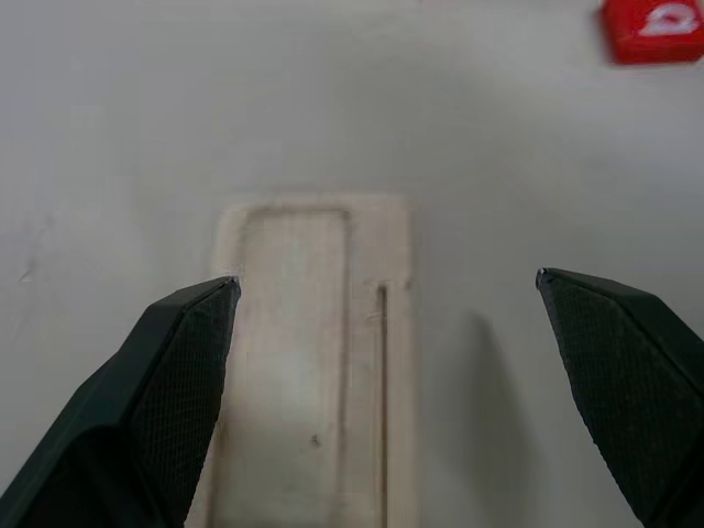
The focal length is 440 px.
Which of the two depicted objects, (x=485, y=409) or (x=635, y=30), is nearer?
(x=485, y=409)

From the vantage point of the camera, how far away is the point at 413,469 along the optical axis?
110 mm

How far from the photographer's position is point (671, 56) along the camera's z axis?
15.8 centimetres

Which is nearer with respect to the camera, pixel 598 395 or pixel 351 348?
pixel 598 395

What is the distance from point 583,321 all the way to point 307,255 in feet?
0.26

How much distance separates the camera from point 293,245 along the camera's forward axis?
13.7cm

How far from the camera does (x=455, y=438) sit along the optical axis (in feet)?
0.37

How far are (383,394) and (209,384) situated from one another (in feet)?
0.17

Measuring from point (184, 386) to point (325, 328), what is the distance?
0.06 meters

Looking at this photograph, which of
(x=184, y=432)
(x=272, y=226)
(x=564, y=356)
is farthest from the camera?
(x=272, y=226)

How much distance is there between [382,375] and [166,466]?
0.215 ft

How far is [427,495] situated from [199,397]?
0.07 m

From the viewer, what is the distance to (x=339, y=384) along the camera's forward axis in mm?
118

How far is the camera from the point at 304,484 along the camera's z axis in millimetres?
109

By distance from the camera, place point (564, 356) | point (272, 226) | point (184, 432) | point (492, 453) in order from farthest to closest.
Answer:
point (272, 226), point (492, 453), point (564, 356), point (184, 432)

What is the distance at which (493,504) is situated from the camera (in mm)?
106

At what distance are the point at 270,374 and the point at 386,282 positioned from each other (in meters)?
0.04

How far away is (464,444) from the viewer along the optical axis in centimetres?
11.2

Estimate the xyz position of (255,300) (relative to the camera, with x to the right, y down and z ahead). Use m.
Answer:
(-0.029, 0.011, 0.131)

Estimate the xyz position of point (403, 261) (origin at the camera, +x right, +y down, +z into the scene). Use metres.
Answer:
(0.015, -0.001, 0.130)

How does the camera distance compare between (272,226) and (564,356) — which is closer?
(564,356)

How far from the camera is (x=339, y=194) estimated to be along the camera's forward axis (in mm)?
142

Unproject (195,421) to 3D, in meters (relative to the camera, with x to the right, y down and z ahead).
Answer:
(-0.027, 0.026, 0.073)
